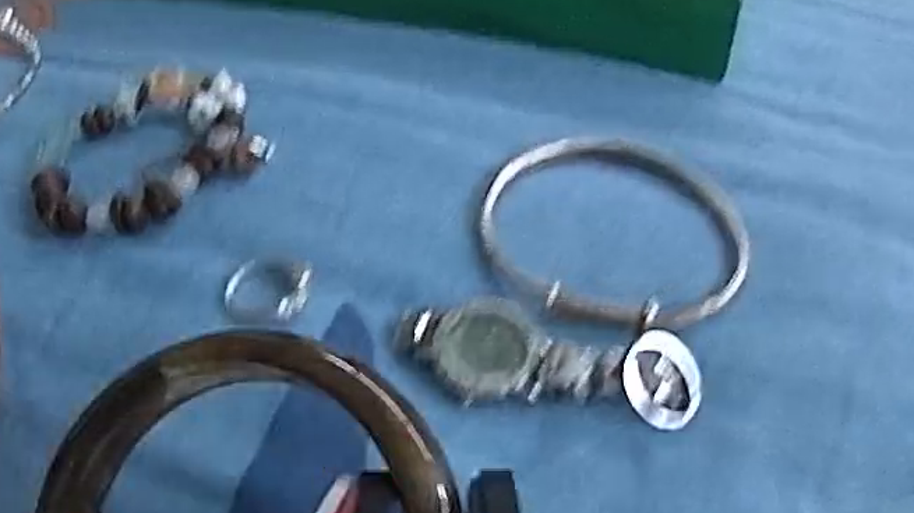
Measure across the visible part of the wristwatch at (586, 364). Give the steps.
Physical span ≈ 6.9 cm
Edge pixels: (397, 341), (700, 379)
Span in the image = sqrt((700 - 397)^2 + (379 - 341)^2) = 305 px
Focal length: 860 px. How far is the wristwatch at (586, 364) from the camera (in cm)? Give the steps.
Depth = focal length * physical span / span in the image = 860 * 6.9 / 305 = 19.5 cm
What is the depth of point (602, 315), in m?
0.199
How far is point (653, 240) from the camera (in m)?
0.219
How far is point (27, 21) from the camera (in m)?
0.308
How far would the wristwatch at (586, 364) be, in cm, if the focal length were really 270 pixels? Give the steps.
Depth = focal length * physical span / span in the image = 270 * 6.9 / 305 = 6.1 cm
